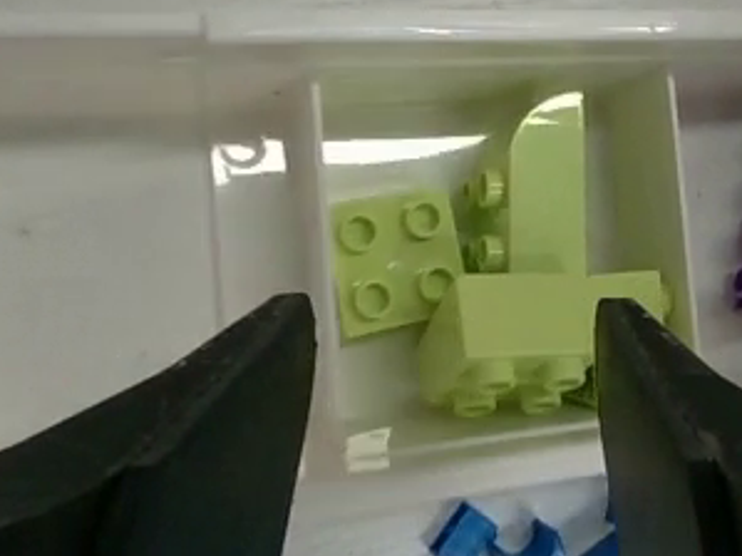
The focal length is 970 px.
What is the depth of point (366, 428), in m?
0.232
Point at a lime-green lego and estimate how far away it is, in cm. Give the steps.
Pixel: (395, 246)
Edge pixels: (387, 194), (405, 322)
Apparent size = sqrt((405 - 387)^2 + (322 - 194)^2) = 129 px
Physical size ≈ 3.0 cm
Distance = focal length * physical size / apparent size = 970 * 3.0 / 129 = 22.6 cm
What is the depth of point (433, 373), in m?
0.227
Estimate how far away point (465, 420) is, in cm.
22.7
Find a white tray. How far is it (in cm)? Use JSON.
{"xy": [28, 209], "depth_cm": 22.8}
